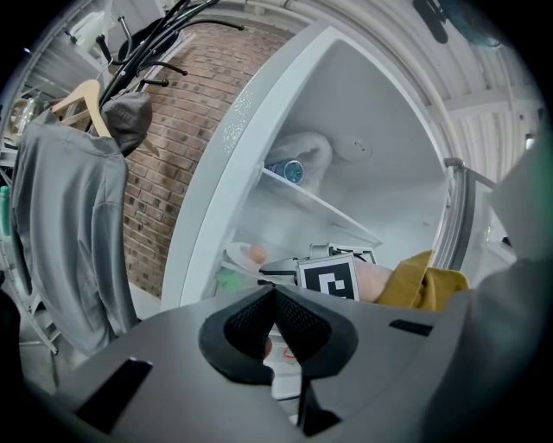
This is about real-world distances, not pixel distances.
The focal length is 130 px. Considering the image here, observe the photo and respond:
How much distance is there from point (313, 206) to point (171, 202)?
682 mm

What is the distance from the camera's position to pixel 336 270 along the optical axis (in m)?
0.10

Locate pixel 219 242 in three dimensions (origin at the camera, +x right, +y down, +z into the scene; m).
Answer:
(-0.043, 0.016, 0.095)

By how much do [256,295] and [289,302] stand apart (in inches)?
0.99

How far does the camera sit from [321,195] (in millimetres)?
534

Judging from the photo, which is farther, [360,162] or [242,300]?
[360,162]

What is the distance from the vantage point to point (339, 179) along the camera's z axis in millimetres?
528

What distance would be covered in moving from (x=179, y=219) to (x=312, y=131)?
15.19 inches

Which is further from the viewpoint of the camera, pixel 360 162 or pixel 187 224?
pixel 360 162

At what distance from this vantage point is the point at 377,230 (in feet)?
1.19

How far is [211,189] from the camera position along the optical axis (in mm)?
86

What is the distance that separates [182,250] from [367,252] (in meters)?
0.23

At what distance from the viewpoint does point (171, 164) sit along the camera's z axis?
51.2cm

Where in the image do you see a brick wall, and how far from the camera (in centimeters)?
(173, 156), 50.6 centimeters

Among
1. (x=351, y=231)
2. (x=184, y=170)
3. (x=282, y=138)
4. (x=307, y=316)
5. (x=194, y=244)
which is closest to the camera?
(x=307, y=316)

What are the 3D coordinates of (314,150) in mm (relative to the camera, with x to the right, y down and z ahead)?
(100, -185, 307)

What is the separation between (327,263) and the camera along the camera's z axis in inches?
4.28

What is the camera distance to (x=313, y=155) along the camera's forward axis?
321 millimetres
